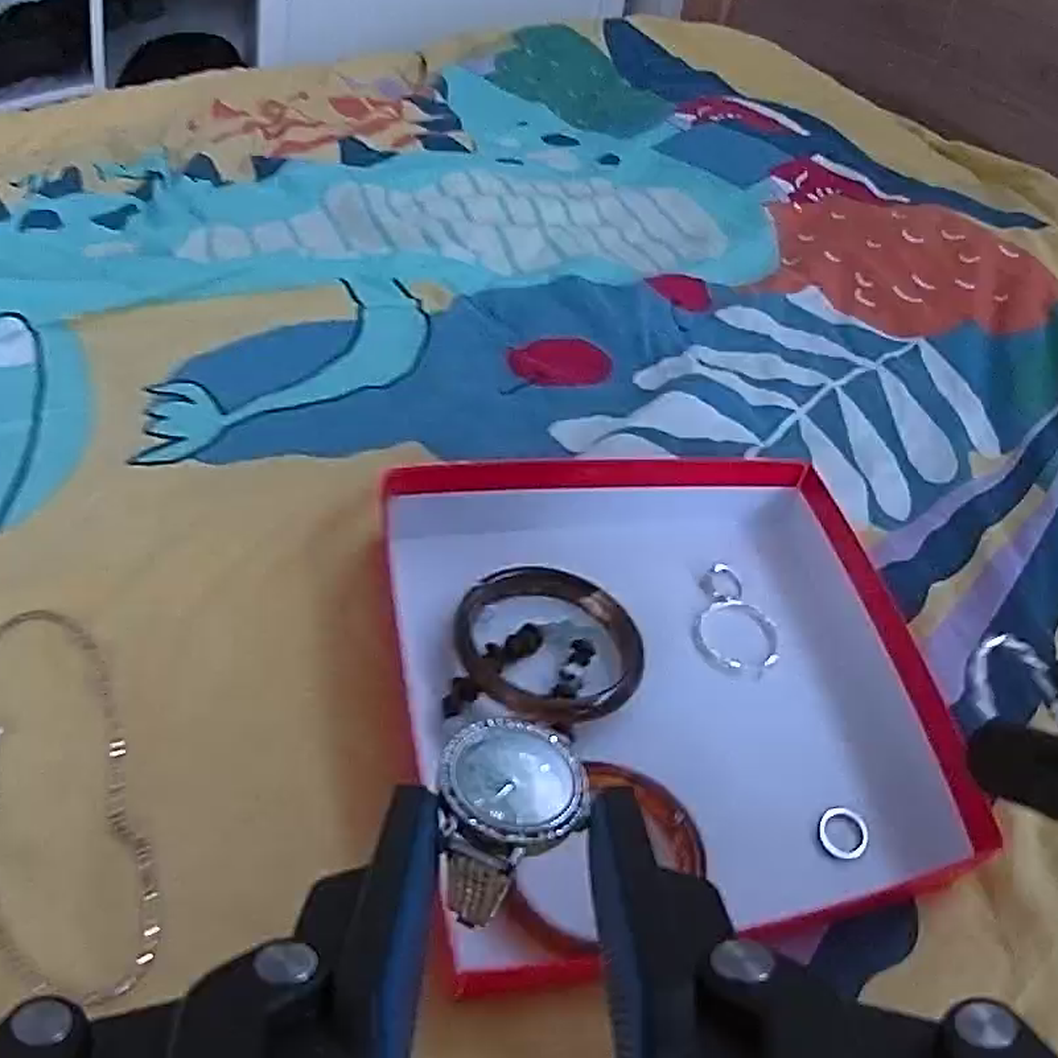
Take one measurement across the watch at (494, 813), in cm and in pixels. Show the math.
True span ~ 2.1 cm
Edge pixels: (439, 761), (537, 853)
Apparent span = sqrt((537 - 439)**2 + (853 - 761)**2) = 134 px
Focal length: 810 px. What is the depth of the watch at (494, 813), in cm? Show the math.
Depth = focal length * true span / apparent span = 810 * 2.1 / 134 = 12.7 cm
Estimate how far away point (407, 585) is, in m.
0.332
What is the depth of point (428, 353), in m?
0.453
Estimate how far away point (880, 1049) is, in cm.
6.7
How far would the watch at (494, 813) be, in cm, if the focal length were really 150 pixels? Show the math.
Depth = focal length * true span / apparent span = 150 * 2.1 / 134 = 2.4 cm
